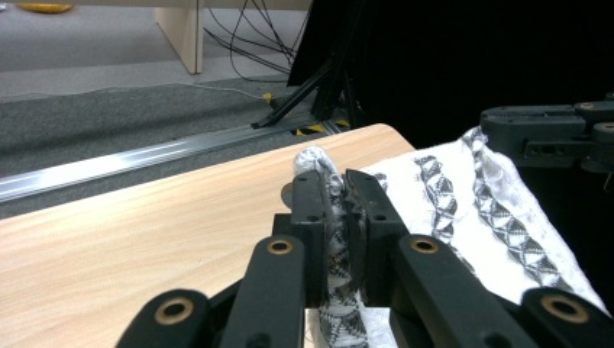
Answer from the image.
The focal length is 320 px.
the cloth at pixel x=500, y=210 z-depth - 5.9 inches.
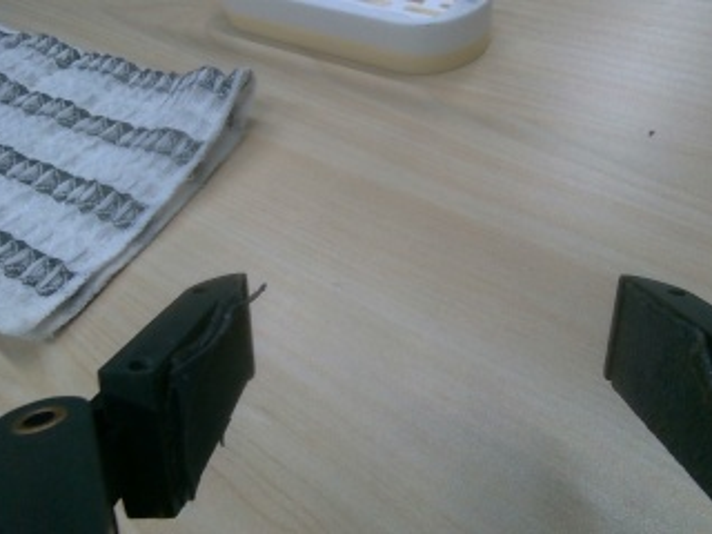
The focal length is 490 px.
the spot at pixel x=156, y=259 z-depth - 7.3 inches.
